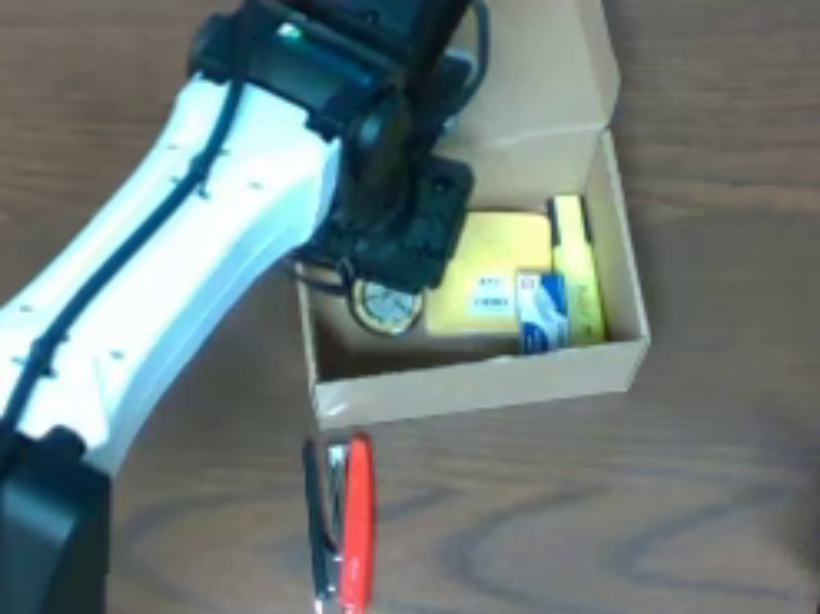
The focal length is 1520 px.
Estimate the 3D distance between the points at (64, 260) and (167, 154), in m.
0.062
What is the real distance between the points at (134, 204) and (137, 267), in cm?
3.0
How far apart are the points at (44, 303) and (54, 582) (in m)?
0.095
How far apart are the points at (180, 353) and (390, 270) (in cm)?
23.3
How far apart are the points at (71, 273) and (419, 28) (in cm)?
23.4
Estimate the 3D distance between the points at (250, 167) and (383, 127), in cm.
7.1
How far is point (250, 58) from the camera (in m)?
0.584
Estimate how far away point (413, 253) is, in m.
0.756
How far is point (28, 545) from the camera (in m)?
0.445
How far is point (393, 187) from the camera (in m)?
0.709
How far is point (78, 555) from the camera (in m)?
0.463
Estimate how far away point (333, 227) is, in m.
0.719
